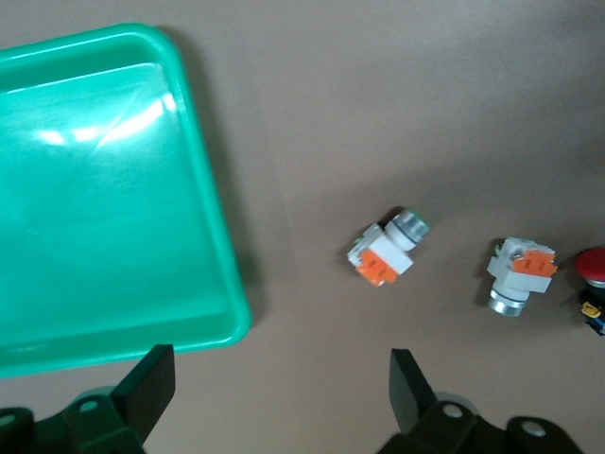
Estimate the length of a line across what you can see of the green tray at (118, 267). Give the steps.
Actual size ~ 25.6 cm
Edges: (80, 34), (127, 359)
Size in pixels = sqrt((127 - 80)**2 + (359 - 34)**2) = 328 px
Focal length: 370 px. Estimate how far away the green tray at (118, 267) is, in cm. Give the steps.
Depth = focal length * actual size / size in pixels = 370 * 25.6 / 328 = 28.9 cm
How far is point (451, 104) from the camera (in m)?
0.270
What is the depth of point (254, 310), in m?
0.335
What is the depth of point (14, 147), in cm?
28.0
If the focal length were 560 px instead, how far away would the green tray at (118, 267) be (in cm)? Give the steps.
Depth = focal length * actual size / size in pixels = 560 * 25.6 / 328 = 43.7 cm
